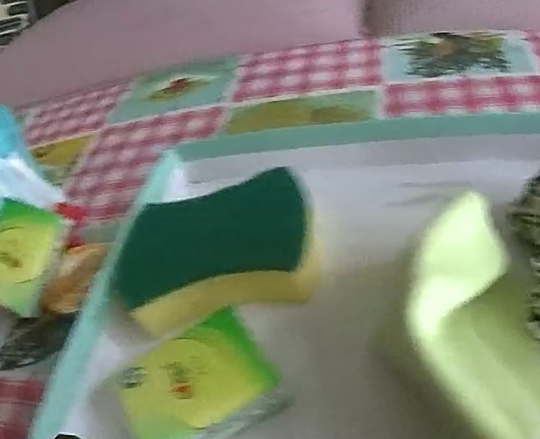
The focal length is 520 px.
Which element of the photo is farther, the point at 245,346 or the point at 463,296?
the point at 245,346

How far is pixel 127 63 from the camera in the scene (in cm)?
57.2

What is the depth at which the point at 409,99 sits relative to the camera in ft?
1.140

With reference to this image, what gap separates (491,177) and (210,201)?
5.97 inches

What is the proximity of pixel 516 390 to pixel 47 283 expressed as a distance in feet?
0.828

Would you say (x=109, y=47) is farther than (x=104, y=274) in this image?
Yes

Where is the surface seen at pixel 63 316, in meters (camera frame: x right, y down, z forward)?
(-0.122, 0.054, 0.283)

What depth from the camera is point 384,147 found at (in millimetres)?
286

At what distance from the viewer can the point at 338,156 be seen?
11.65 inches

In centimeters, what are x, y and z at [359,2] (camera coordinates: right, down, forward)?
(10.8, -27.9, 61.0)

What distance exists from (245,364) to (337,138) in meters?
0.150

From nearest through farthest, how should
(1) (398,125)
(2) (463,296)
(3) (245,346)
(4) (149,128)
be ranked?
1. (2) (463,296)
2. (3) (245,346)
3. (1) (398,125)
4. (4) (149,128)

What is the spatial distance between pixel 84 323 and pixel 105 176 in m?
0.178

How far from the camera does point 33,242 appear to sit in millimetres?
281

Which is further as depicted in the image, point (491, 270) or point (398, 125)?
point (398, 125)

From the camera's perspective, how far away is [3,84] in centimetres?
70.0

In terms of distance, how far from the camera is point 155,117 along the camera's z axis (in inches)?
16.86

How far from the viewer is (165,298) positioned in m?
0.232

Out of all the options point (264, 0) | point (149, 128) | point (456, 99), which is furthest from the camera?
point (264, 0)

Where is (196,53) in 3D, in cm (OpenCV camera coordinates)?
(-7.9, -18.0, 53.2)

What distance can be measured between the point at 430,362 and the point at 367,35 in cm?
46.7

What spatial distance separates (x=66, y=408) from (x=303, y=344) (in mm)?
113

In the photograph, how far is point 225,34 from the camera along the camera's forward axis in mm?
551
